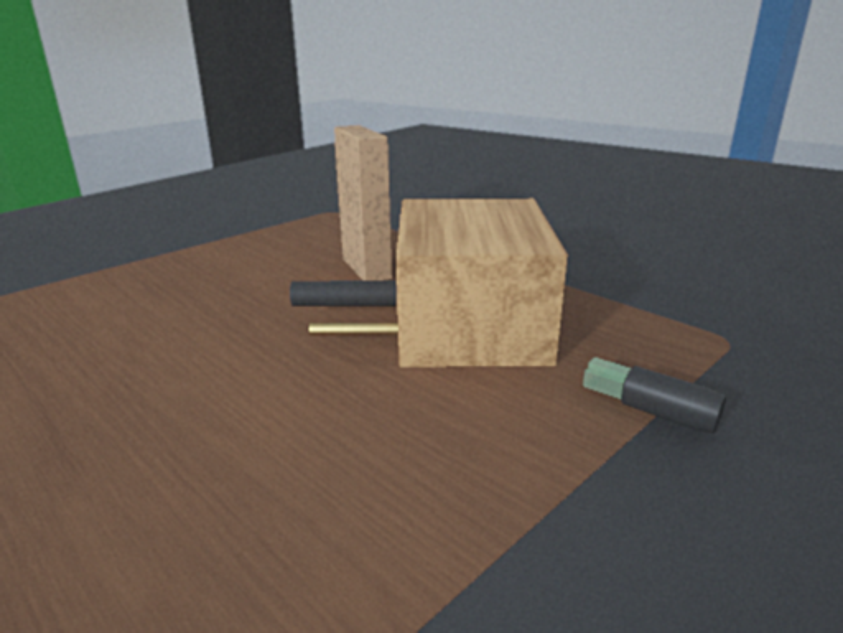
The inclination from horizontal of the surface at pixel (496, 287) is 90°.
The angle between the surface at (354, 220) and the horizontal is 90°.
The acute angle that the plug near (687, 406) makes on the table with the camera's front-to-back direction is 53°.
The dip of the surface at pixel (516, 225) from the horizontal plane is 0°.
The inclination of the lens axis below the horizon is 26°.
